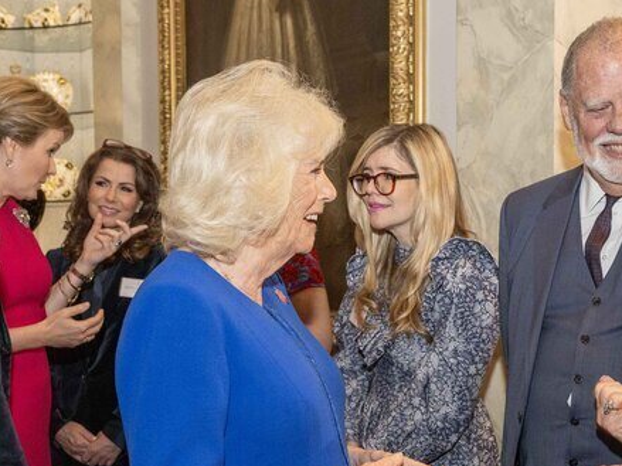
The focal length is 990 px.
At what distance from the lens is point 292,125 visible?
74.8 inches

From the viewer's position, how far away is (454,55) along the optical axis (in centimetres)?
398

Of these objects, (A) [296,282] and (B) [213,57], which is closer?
(A) [296,282]

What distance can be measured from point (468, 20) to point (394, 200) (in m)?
1.25

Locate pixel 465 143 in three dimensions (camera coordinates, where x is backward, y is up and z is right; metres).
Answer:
(-3.83, 0.35, 0.60)

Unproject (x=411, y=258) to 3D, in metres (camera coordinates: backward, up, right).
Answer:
(-2.87, -0.07, 0.29)

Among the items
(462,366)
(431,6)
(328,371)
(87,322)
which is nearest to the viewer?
(328,371)

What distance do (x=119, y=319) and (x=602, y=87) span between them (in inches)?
72.6

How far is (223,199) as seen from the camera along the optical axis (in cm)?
183

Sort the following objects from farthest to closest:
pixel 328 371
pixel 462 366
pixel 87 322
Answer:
pixel 87 322 → pixel 462 366 → pixel 328 371

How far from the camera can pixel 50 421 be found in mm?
3639

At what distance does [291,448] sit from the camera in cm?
177

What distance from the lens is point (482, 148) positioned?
3.76 meters

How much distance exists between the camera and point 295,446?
1772 millimetres

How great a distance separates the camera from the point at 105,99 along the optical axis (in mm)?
6249

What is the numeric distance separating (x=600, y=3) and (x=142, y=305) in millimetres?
2464

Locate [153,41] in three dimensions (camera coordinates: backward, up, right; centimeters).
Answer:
(-609, 111, -90)

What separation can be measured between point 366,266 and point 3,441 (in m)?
1.13

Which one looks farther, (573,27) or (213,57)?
(213,57)

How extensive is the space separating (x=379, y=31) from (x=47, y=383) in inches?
78.8

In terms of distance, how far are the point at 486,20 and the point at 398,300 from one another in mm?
1443

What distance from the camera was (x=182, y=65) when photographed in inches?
230
